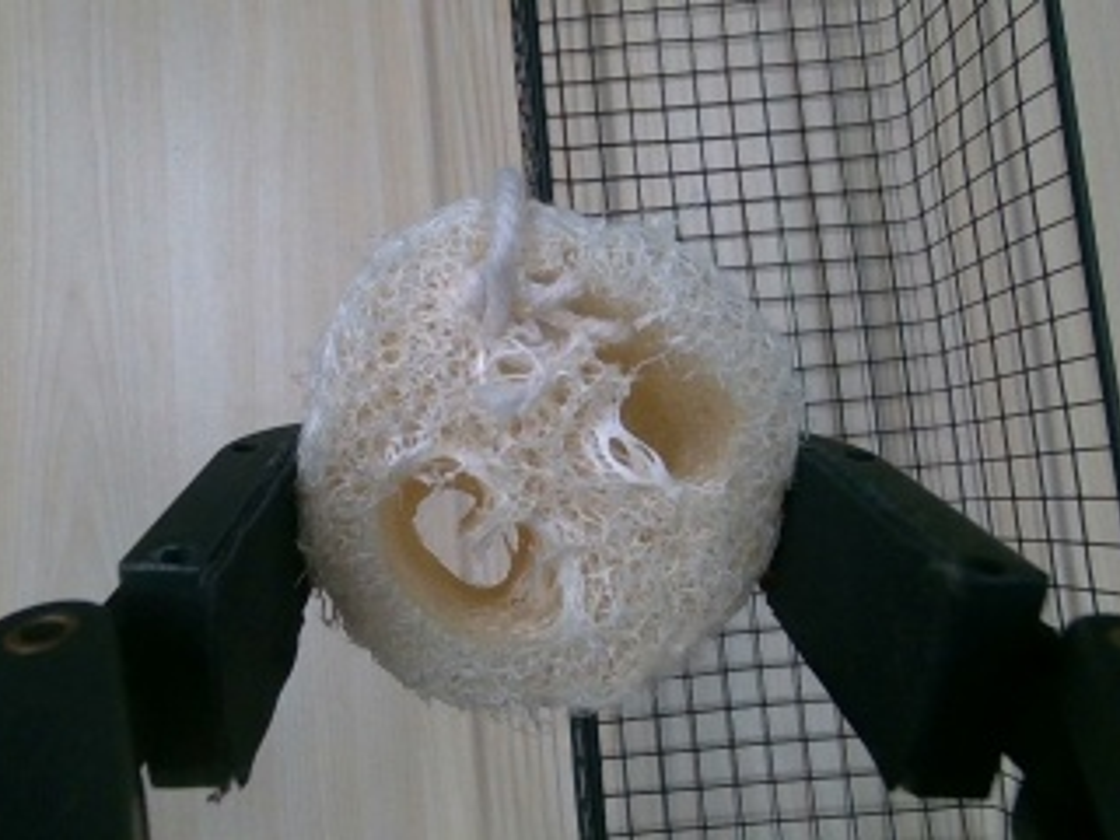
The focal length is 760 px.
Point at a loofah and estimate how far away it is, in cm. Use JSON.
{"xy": [551, 435], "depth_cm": 8.3}
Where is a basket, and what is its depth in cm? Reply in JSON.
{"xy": [845, 131], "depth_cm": 28.6}
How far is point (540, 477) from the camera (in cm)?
8.2
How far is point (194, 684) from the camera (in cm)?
6.8
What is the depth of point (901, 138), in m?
0.29
